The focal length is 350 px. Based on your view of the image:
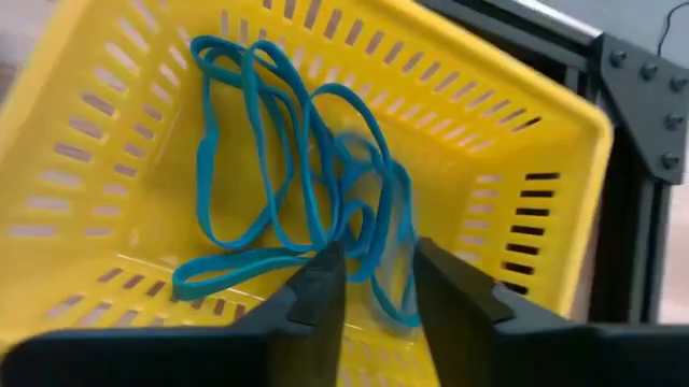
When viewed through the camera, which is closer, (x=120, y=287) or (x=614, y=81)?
(x=120, y=287)

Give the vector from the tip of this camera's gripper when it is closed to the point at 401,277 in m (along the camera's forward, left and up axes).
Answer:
(0.041, -0.011, -0.018)

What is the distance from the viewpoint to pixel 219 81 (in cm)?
13.2

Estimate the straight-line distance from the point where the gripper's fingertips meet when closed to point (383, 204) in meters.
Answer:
0.035

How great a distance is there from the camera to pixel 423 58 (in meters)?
0.116

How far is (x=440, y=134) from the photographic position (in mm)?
151

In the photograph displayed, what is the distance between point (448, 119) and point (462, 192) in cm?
3.5

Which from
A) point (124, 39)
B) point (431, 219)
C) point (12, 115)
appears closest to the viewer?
point (12, 115)

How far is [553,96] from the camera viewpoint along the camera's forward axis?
0.115 meters

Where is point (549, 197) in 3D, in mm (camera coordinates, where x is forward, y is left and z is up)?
(126, -72, -1)

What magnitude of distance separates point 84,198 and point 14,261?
0.95 inches

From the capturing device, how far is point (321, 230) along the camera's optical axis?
133 mm

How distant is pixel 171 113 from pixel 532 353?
0.434 feet

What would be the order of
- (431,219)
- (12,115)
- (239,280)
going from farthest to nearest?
(431,219) > (239,280) > (12,115)

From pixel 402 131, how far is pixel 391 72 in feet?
0.105

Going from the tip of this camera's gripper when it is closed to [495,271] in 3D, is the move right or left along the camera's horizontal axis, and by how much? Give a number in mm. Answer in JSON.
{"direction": "right", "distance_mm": 44}

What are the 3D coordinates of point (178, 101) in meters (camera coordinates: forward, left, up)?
(0.129, 0.064, 0.034)

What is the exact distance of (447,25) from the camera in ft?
0.342

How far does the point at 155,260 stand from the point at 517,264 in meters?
0.133

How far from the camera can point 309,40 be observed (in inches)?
4.69

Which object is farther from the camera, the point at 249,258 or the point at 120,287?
the point at 249,258

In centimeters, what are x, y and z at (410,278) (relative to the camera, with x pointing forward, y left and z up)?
(15.1, -2.6, -3.7)

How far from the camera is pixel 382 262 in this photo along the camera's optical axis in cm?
14.7

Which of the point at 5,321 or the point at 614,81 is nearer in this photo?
the point at 5,321

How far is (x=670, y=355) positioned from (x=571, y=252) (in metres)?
0.088

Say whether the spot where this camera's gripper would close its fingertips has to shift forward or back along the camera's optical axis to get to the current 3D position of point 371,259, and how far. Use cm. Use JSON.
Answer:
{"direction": "forward", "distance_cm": 3.0}

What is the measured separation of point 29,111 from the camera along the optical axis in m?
0.072
